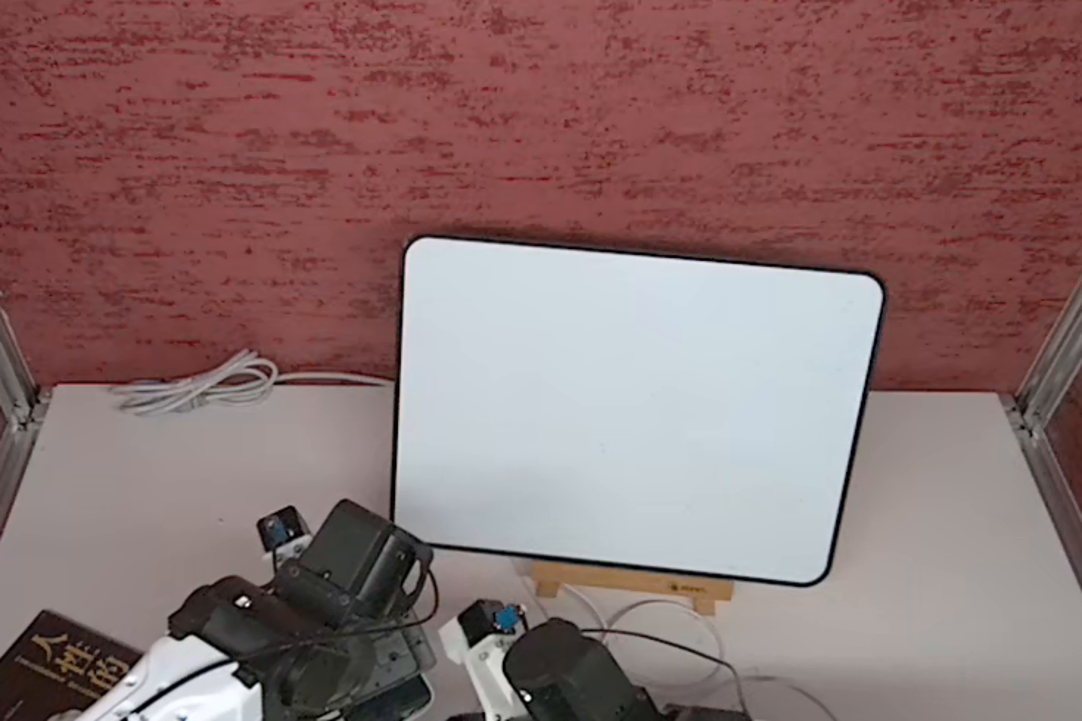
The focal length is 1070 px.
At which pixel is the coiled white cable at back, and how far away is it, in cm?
(143, 397), 119.3 cm
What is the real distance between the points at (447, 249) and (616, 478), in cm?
25.4
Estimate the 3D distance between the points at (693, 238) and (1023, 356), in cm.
44.4
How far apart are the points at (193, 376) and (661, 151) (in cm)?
56.7
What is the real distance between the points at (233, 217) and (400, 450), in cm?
31.2
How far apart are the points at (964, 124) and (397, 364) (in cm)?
58.3
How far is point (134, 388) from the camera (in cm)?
119.3
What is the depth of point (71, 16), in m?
0.924
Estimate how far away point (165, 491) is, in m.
1.150
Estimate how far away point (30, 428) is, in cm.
123.1
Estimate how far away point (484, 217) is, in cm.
108.4
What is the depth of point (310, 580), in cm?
63.5
